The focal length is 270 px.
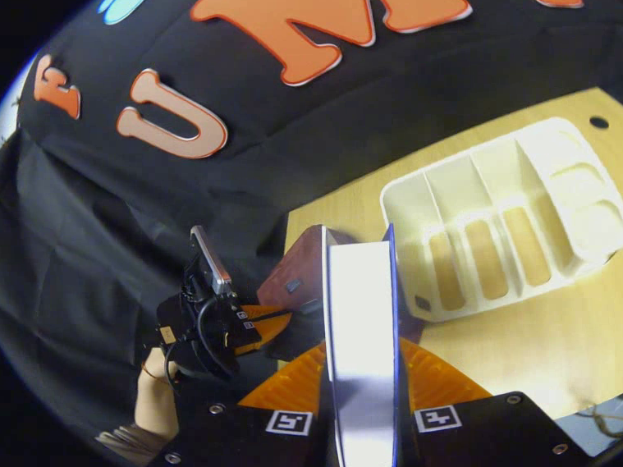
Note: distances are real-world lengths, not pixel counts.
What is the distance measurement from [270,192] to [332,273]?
701 mm

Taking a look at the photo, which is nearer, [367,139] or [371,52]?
[371,52]

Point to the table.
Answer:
(606,324)

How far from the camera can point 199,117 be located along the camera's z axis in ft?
1.661

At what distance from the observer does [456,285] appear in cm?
44.5

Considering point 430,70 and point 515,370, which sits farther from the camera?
point 430,70

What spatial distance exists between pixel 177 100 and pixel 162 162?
271mm

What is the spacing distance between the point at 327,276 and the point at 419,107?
1.706 ft

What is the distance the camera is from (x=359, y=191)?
74.1 cm

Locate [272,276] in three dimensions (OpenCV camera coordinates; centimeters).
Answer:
(-10.7, 13.1, 69.4)

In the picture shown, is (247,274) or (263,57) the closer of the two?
(263,57)

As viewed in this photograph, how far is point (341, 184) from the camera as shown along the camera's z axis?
0.753 meters

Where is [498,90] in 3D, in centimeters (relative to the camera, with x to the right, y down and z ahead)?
(39.0, -36.2, 38.6)

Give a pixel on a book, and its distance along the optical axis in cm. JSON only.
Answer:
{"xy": [360, 341], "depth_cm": 12.2}

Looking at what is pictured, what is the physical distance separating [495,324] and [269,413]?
0.462m

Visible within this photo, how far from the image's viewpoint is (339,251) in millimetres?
138

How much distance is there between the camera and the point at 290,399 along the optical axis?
87 millimetres

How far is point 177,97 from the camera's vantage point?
43.9cm

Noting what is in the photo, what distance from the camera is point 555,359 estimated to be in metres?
0.243
